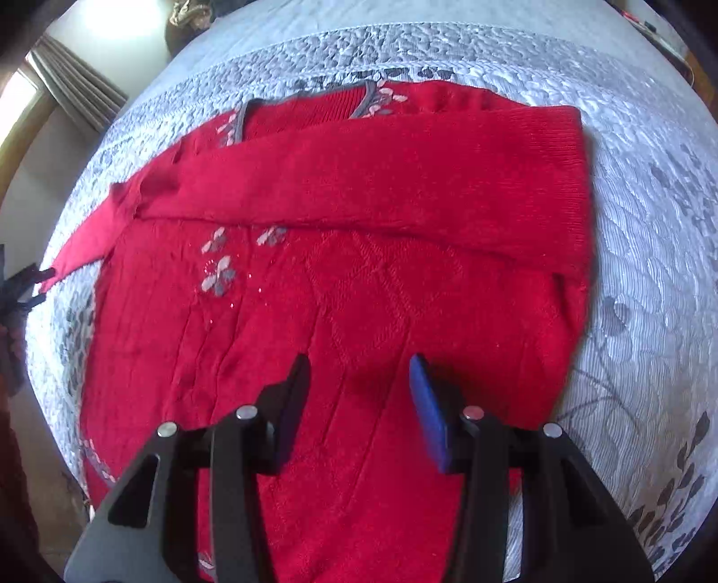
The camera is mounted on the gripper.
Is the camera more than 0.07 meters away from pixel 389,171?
yes

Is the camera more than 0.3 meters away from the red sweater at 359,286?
no

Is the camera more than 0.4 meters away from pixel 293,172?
no

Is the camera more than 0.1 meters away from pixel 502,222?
yes

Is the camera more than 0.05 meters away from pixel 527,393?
yes

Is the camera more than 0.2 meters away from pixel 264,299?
no

